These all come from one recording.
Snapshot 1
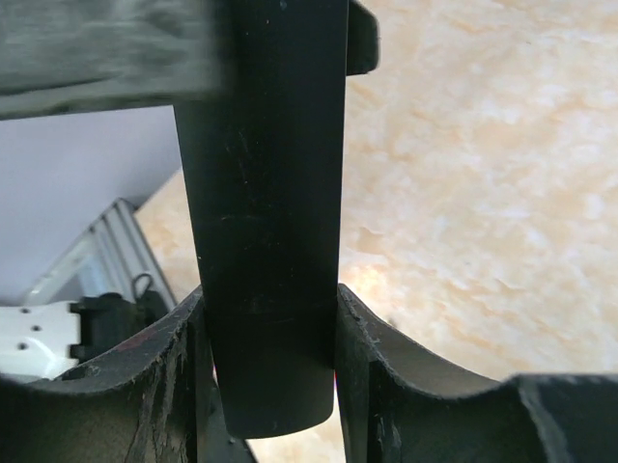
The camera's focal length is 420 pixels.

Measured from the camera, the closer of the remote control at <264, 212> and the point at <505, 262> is the remote control at <264, 212>.
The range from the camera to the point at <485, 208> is forty-four centimetres.
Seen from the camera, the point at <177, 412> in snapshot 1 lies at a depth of nine centimetres.
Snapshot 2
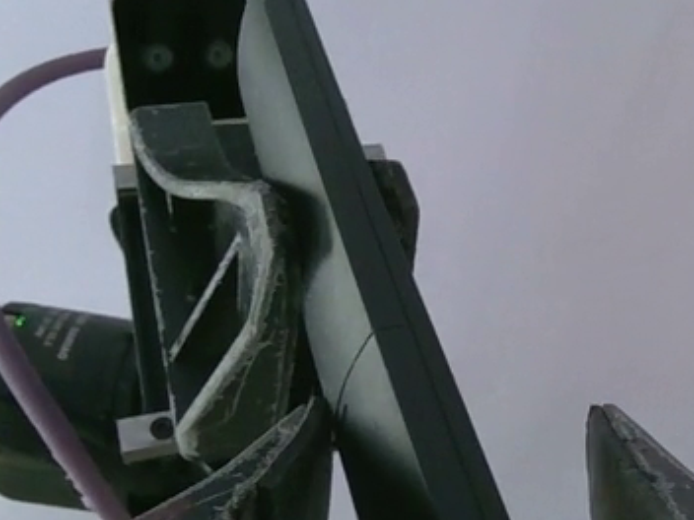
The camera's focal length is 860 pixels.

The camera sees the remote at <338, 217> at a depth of fourteen centimetres.
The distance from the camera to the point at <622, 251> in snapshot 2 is sixty-eight centimetres.
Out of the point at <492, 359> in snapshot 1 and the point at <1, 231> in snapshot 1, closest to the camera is the point at <492, 359> in snapshot 1.
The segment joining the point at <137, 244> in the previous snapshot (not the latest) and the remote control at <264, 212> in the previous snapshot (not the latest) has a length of fifty-nine centimetres.
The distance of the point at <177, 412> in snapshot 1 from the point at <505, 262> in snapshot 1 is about thirty-nine centimetres.
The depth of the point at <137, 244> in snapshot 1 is sixty-three centimetres.
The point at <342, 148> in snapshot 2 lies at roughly fifteen centimetres from the camera.
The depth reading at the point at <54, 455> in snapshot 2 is twenty-eight centimetres.
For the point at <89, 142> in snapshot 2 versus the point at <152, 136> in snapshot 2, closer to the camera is the point at <152, 136> in snapshot 2.
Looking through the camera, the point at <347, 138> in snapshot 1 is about fifty-four centimetres away.
